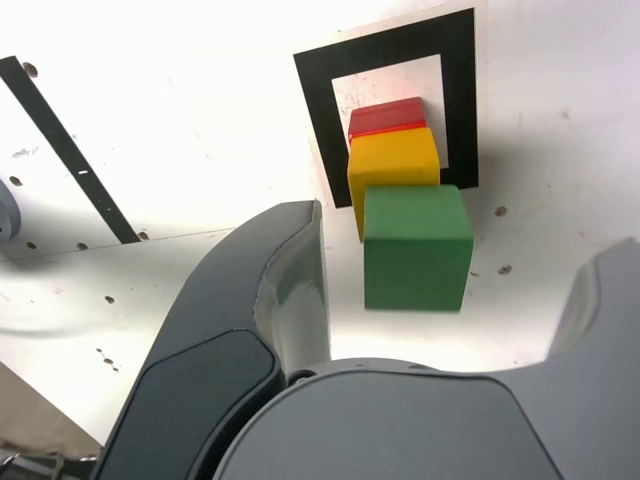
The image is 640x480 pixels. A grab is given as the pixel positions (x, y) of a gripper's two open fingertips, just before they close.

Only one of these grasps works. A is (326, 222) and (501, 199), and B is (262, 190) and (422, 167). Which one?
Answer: A

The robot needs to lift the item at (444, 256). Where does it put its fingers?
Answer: [[339, 226], [484, 222]]

